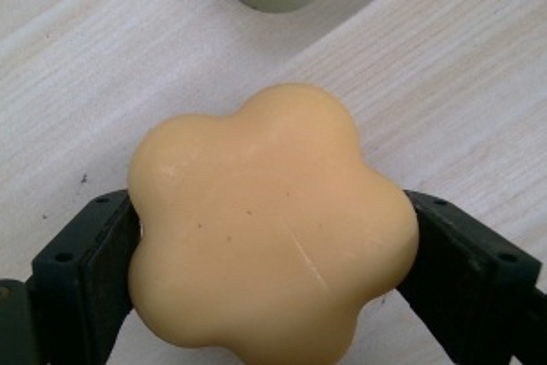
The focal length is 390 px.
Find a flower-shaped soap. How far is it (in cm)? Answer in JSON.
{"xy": [280, 239], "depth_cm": 7.8}
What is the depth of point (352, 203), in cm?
7.8
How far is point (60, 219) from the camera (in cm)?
13.9
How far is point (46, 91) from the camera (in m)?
0.138
